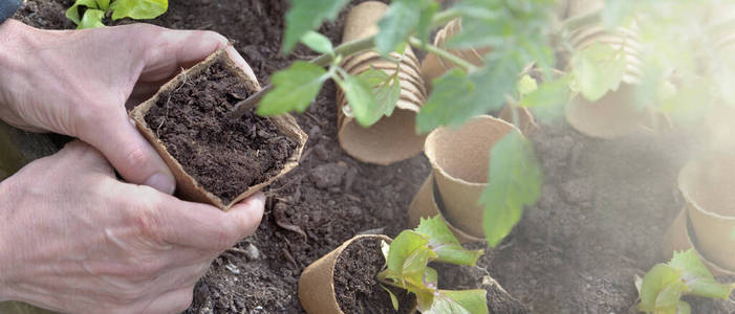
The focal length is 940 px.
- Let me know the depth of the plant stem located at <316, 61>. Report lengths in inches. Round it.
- 21 inches.
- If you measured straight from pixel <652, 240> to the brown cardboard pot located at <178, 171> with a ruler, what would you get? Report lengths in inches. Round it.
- 17 inches.
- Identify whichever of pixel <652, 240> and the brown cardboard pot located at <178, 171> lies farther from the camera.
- Pixel <652, 240>.
